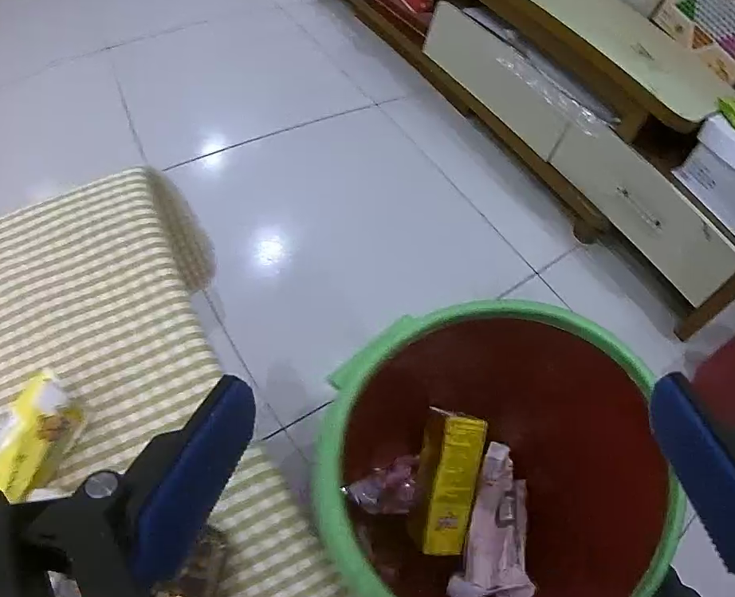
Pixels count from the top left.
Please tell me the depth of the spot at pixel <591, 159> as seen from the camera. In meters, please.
Depth: 0.937 meters.

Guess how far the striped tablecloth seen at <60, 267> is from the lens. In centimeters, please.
About 31.4 centimeters from the camera.

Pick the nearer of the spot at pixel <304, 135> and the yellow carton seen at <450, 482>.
The yellow carton seen at <450, 482>, by the look of it.

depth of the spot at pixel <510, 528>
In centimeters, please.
Around 36.9 centimeters.

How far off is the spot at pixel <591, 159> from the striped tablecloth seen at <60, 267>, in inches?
Close to 38.7 inches.

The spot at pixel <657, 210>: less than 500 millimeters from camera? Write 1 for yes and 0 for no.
0

